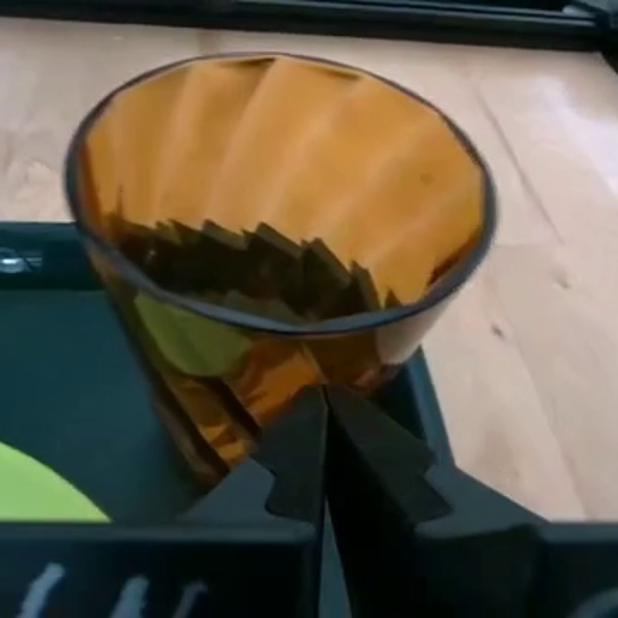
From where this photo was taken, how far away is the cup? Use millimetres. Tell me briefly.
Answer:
About 150 mm.
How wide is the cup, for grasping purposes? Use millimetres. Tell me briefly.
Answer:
Somewhere near 84 mm.
